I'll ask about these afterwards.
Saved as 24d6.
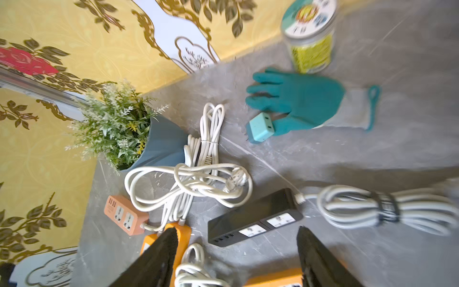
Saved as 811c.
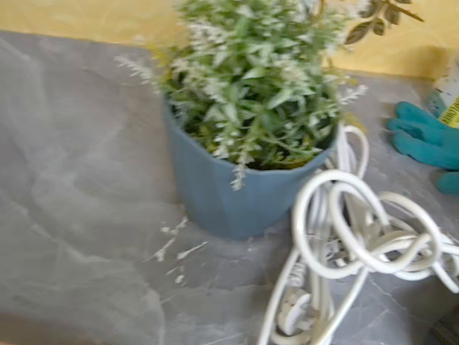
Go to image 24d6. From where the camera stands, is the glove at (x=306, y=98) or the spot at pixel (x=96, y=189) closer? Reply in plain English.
For the glove at (x=306, y=98) versus the spot at pixel (x=96, y=189), closer to the camera is the glove at (x=306, y=98).
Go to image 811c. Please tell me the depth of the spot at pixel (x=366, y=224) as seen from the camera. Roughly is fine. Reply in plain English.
From the lens, the spot at pixel (x=366, y=224) is about 29 cm away.
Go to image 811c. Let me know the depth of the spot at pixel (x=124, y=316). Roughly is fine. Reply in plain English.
The distance between the camera and the spot at pixel (x=124, y=316) comes out to 28 cm.
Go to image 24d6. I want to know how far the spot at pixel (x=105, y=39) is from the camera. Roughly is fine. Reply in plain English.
The spot at pixel (x=105, y=39) lies at roughly 40 cm from the camera.
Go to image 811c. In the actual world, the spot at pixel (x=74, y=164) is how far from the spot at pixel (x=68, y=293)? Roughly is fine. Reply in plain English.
The segment joining the spot at pixel (x=74, y=164) and the spot at pixel (x=68, y=293) has a length of 12 cm.
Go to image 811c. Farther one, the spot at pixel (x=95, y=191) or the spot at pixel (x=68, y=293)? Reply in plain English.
Of the pair the spot at pixel (x=95, y=191) and the spot at pixel (x=68, y=293), the one farther out is the spot at pixel (x=95, y=191).
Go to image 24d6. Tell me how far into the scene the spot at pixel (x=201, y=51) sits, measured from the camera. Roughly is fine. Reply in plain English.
The distance from the camera to the spot at pixel (x=201, y=51) is 42 cm.
